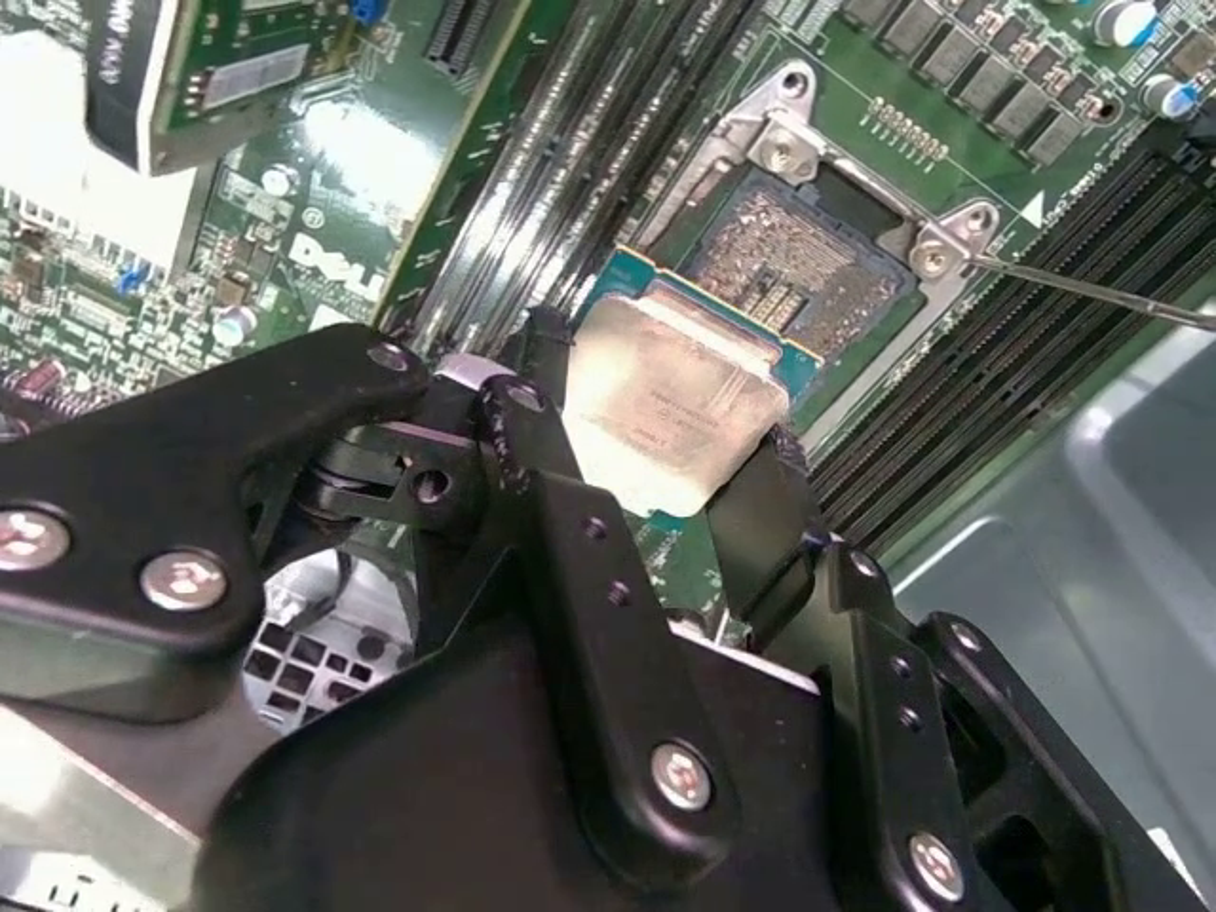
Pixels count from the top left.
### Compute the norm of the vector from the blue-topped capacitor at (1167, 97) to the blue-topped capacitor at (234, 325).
~22.5 cm

